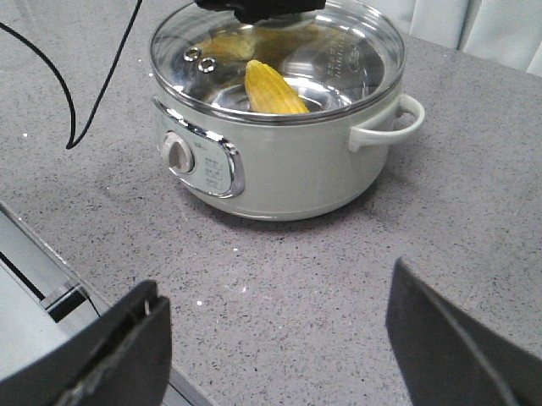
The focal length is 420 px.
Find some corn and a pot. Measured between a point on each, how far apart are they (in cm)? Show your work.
Corn: at (272, 95), depth ≈ 42.4 cm
Pot: at (268, 167), depth ≈ 34.6 cm
Offset in the image plane ≈ 7.8 cm
Depth offset = 42.4 - 34.6 = 7.8 cm
Distance = √(offset in the image plane² + depth offset²) = √(7.8² + 7.8²) = 11.0 cm
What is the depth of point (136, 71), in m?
0.638
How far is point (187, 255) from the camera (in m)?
0.399
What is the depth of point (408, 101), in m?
0.365
